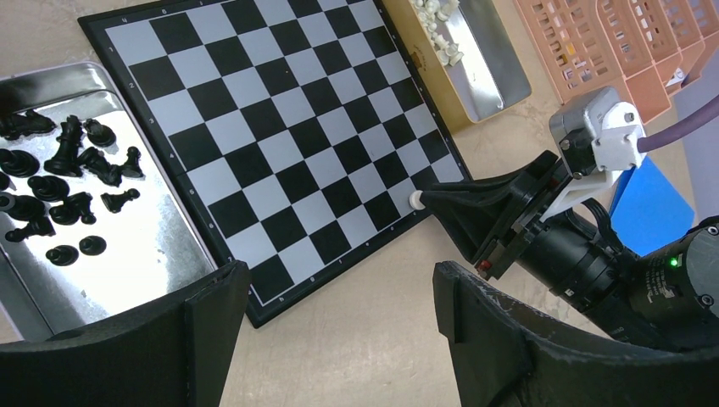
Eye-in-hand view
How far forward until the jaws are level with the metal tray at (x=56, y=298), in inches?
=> It's 1.8 in.
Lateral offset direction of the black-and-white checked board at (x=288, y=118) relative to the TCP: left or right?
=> Hmm, left.
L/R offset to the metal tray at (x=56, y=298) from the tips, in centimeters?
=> Something like 21.5 cm to the left.
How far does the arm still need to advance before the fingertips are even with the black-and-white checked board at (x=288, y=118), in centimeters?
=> It's 20.8 cm.
